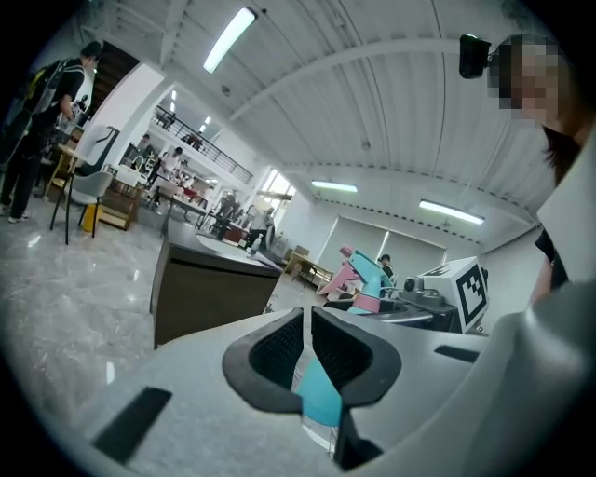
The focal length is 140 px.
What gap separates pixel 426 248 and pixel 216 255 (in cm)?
461.3

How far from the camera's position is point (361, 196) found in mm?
3567

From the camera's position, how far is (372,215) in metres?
4.094

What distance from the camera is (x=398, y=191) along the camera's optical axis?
2560 mm

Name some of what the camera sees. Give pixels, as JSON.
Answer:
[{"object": "thin slit", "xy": [307, 347]}]

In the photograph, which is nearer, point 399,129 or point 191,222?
point 399,129

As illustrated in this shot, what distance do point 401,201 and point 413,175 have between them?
3.415 ft

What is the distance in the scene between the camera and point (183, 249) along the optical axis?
51.6 centimetres

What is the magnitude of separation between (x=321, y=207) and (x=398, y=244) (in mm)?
2886

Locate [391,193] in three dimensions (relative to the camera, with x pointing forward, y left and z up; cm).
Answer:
(274.0, -196.1, 100.4)

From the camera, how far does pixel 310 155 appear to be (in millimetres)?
2862

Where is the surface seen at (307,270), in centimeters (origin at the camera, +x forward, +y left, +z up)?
(413.9, -15.5, -95.3)

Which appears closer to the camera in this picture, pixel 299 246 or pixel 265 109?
pixel 265 109

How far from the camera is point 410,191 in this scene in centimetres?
234.3

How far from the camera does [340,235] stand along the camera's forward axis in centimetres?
465.6

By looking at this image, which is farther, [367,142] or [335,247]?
[335,247]

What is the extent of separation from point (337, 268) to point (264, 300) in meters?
3.702

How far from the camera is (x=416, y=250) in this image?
3322mm
